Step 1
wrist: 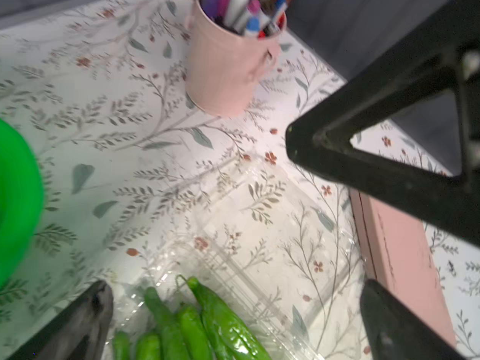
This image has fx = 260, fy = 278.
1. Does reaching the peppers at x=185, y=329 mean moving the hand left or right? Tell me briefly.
Left, no doubt.
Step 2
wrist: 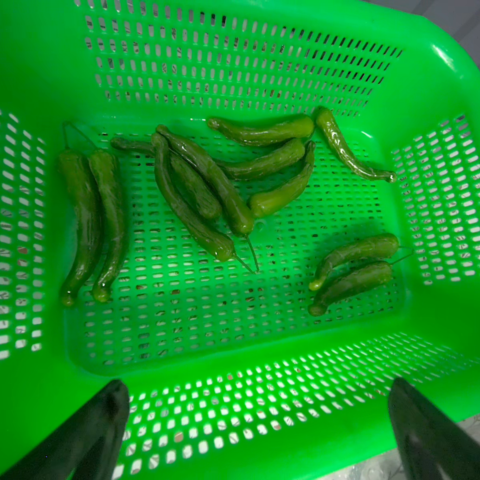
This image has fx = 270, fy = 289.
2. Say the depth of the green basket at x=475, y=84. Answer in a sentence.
The camera is 0.224 m from the green basket at x=475, y=84.
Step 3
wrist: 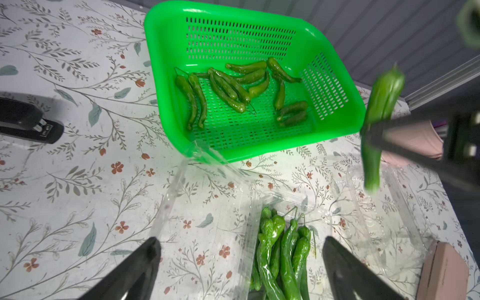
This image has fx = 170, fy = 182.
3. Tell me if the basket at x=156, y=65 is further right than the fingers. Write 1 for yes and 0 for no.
0
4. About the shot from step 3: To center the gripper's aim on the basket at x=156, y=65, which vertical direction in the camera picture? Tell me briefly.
Up, in the camera frame.
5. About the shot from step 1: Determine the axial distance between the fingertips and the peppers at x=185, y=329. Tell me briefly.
Roughly 0.057 m ahead of the tips.
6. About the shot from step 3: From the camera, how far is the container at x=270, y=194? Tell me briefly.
Roughly 0.308 m.
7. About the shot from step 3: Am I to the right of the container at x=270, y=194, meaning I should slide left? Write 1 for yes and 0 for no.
0
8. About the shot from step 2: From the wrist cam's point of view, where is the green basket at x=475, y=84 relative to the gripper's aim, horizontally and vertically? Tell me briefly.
0.184 m to the right and 0.096 m up, roughly.
